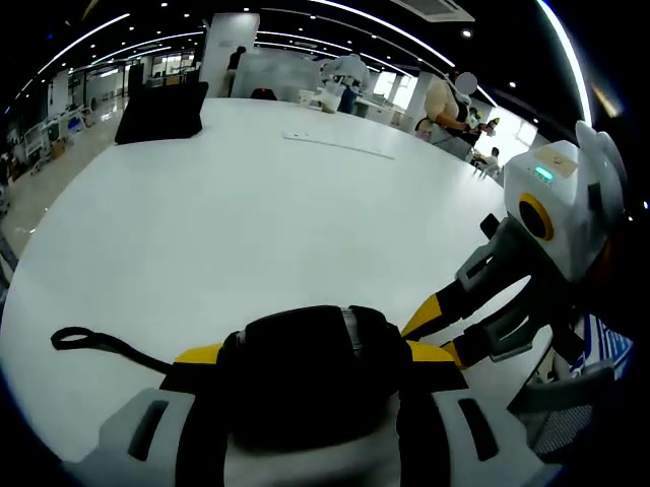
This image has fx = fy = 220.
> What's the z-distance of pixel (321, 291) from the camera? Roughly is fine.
184 millimetres
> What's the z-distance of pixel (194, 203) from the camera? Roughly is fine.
220 millimetres
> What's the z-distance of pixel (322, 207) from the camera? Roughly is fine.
274 millimetres
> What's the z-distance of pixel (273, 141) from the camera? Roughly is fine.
406 millimetres
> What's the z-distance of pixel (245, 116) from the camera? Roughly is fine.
527 millimetres
